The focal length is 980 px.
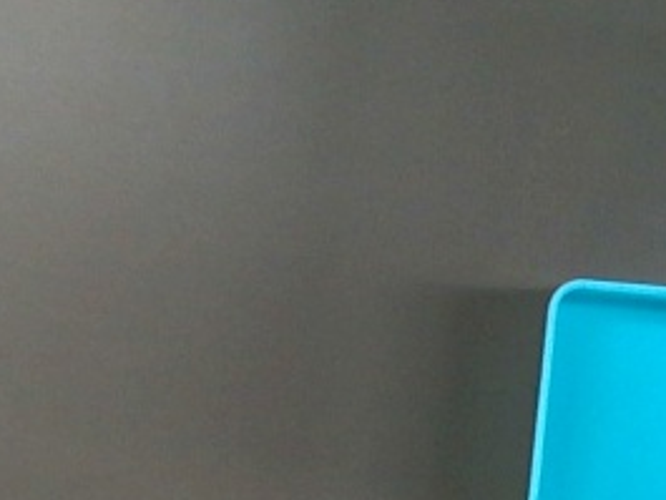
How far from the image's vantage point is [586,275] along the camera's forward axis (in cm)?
54.6

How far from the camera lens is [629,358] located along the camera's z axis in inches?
21.50

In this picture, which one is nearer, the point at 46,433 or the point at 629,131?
the point at 629,131

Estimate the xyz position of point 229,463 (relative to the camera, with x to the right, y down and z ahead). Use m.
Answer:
(-0.060, 0.126, 0.571)

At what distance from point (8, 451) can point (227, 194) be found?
0.201m

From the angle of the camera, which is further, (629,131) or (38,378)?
(38,378)

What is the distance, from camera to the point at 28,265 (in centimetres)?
58.5

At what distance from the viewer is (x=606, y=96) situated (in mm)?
544

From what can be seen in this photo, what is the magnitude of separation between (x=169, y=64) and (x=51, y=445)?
0.758 ft

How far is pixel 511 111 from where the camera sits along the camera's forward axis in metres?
0.551

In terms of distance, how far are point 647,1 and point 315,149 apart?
0.200 meters

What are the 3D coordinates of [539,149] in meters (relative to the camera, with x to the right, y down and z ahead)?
(0.116, -0.055, 0.549)

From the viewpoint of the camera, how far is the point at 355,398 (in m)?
0.562

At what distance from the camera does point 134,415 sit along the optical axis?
1.896ft

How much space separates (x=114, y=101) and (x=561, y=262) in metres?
0.267

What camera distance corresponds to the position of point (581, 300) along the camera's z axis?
54.9cm

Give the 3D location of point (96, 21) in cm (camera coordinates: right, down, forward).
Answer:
(-12.9, -12.4, 57.9)

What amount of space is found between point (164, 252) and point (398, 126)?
0.496 ft

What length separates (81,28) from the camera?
22.83 inches
